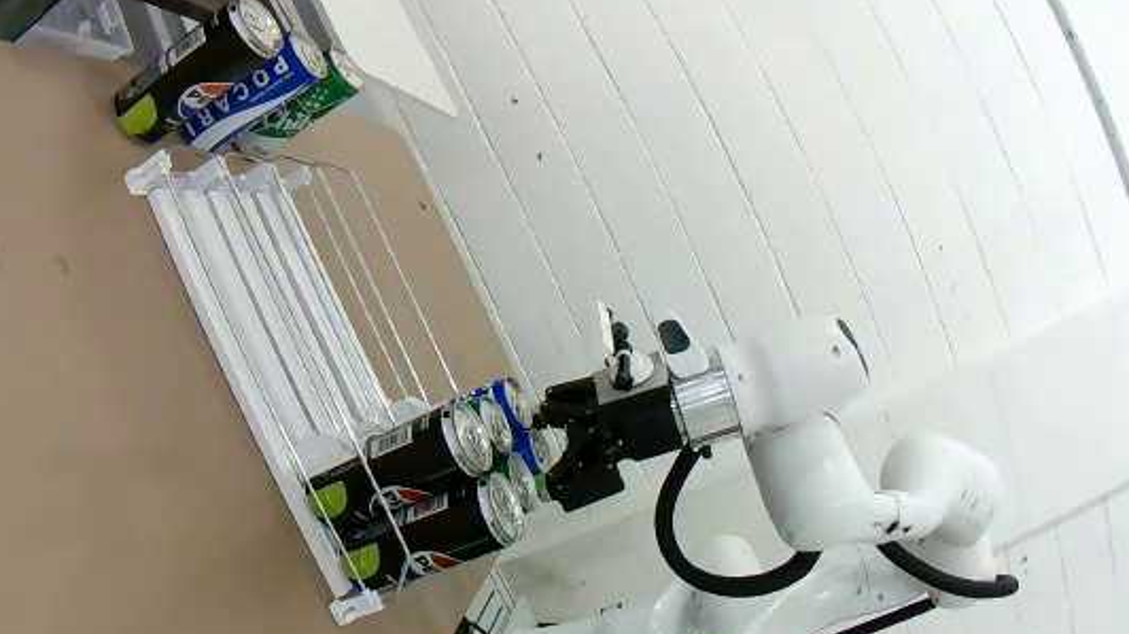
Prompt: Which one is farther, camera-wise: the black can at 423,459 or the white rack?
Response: the white rack

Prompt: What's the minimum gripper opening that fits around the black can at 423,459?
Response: 2.1 inches

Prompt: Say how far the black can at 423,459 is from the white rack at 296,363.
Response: 6.7 inches

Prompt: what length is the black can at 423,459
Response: 5.5 inches

